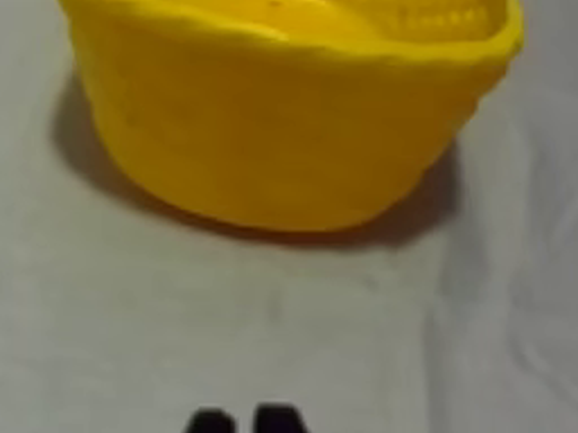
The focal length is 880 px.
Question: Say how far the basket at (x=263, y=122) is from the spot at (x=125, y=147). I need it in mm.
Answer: Roughly 66 millimeters in a straight line.

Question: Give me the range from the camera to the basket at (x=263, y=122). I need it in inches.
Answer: That's 11.9 inches.

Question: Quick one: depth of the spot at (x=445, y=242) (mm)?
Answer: Estimated at 380 millimeters.

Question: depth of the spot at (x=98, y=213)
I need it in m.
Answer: The spot at (x=98, y=213) sits about 0.350 meters away.

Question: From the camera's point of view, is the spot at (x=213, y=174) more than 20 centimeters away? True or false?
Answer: true

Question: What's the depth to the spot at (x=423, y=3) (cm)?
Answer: Looks like 44.5 centimeters.

